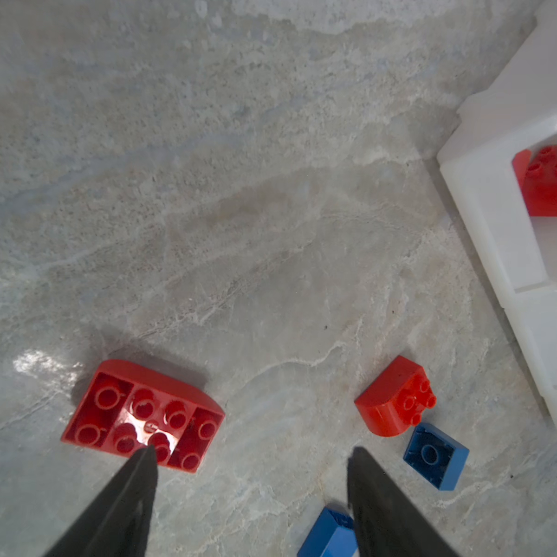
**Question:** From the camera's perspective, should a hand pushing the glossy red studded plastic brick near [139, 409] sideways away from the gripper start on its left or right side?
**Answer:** right

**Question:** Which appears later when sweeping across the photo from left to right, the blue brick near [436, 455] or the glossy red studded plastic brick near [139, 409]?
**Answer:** the blue brick

